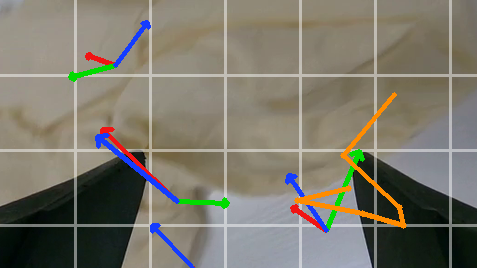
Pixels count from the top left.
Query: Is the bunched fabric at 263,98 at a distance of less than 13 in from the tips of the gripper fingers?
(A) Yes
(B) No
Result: A
